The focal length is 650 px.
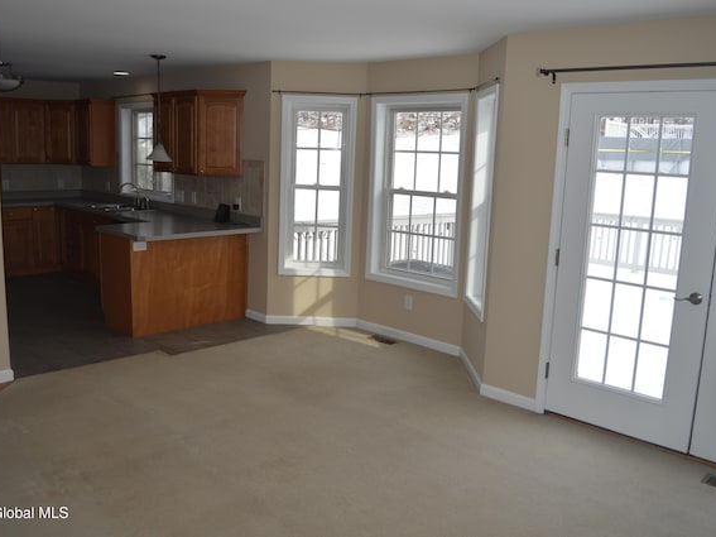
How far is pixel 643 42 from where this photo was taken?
3767mm

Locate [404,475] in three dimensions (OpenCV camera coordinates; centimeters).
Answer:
(25, 110, 346)

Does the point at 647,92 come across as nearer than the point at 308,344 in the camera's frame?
Yes

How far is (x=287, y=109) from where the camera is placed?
595 centimetres

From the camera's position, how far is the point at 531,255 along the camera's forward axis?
4.33 m

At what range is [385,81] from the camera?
574 cm

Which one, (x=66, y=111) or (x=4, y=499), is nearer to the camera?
(x=4, y=499)

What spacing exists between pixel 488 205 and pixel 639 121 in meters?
1.21

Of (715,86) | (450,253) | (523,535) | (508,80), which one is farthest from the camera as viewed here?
(450,253)

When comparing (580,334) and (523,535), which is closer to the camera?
(523,535)

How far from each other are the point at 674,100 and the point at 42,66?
20.3 feet

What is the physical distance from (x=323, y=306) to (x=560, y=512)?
3.47 m

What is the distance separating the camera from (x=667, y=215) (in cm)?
379

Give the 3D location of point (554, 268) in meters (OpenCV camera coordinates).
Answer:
(1.27, 0.00, 4.23)

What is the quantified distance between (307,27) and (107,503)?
121 inches

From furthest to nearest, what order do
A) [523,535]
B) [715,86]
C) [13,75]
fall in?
[13,75]
[715,86]
[523,535]

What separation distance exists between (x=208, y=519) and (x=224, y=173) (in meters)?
4.02

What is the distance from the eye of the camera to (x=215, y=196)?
6.78m

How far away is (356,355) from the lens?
5.42 metres

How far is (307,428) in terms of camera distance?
3981 millimetres

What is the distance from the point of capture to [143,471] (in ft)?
11.1

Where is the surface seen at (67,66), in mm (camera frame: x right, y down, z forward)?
(-3075, -2138, 6835)

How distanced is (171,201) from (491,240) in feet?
14.0
